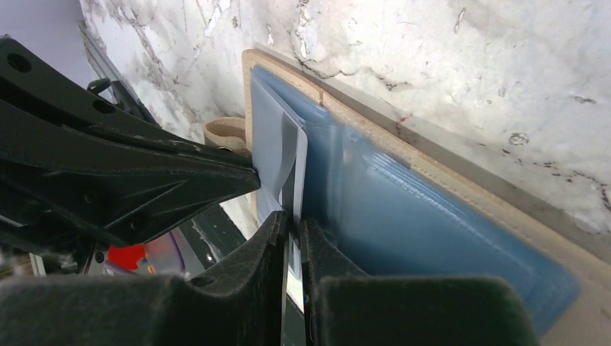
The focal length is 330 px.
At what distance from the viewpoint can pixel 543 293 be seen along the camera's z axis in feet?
0.262

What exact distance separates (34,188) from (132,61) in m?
0.253

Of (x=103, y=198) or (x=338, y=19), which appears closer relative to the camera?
(x=338, y=19)

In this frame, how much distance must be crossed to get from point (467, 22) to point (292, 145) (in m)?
0.080

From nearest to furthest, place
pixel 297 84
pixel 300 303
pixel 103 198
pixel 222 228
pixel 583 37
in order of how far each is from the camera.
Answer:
pixel 583 37 < pixel 297 84 < pixel 103 198 < pixel 300 303 < pixel 222 228

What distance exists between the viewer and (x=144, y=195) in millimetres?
163

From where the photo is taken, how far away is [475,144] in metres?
0.086

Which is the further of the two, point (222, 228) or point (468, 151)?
point (222, 228)

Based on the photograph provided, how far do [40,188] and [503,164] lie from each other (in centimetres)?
16.9

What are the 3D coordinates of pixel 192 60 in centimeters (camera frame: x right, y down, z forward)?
(-7.5, -7.5, 21.7)

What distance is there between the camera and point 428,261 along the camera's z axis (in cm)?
10.3

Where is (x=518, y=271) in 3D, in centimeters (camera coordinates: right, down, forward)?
(5.4, 2.5, 8.2)

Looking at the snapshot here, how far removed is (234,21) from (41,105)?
92mm

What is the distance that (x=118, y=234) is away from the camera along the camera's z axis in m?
0.169

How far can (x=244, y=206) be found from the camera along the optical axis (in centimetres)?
22.3

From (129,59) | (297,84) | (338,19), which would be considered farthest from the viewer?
(129,59)

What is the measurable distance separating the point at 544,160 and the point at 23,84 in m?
0.177

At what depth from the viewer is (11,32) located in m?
0.492

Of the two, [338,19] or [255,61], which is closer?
[338,19]

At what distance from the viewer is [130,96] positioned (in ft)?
1.321

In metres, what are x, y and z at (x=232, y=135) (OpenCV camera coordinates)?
(-0.041, -0.021, 0.186)

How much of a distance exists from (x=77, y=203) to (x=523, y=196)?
0.568 feet

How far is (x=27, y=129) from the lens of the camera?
0.403ft
